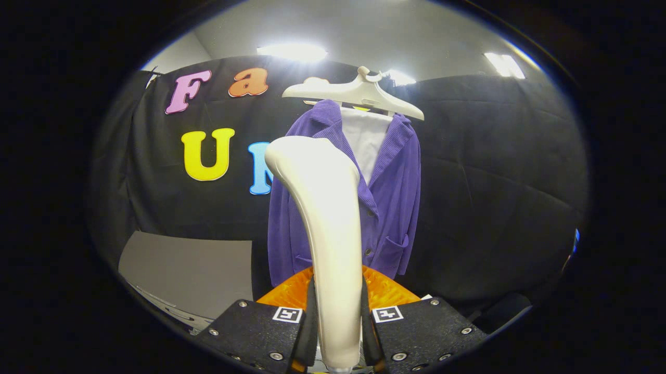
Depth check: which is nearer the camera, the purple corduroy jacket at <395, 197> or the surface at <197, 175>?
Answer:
the purple corduroy jacket at <395, 197>
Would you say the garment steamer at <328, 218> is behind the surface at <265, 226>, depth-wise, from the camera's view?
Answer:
no
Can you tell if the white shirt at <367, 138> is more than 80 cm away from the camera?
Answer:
no
